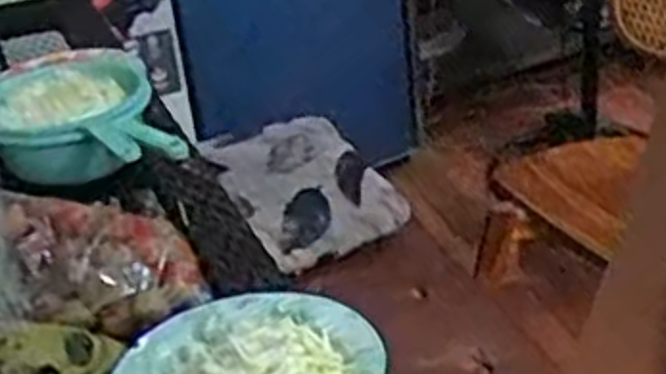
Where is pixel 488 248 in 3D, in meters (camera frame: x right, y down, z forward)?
(0.248, 0.098, 1.682)

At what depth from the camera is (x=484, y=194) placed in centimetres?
262.3

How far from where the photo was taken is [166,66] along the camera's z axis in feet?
7.239

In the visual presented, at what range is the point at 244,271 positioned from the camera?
1.044 metres

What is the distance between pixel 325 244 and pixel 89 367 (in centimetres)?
73.0

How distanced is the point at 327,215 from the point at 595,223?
0.480 meters

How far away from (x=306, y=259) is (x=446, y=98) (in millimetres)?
1393

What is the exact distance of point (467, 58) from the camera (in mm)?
2901

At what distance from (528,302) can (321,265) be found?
38.7cm

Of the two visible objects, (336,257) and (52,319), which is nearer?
(52,319)

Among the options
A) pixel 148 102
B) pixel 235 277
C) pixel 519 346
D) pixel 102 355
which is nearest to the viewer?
pixel 102 355

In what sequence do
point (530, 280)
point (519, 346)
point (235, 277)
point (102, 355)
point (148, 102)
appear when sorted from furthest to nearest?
point (530, 280), point (519, 346), point (148, 102), point (235, 277), point (102, 355)

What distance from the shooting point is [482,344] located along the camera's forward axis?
4.734 ft

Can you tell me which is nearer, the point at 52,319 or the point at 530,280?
the point at 52,319

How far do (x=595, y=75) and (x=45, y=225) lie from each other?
1.942m

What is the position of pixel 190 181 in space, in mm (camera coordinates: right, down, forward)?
(-155, -6, 1198)

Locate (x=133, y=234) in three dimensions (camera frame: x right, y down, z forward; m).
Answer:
(-0.172, 0.042, 0.947)

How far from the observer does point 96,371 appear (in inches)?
33.14

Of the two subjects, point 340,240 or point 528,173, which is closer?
point 340,240

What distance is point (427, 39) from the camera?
109.82 inches

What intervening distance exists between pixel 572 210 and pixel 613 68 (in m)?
1.021

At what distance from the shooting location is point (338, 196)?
1.622 meters

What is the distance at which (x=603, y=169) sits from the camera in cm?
177.5
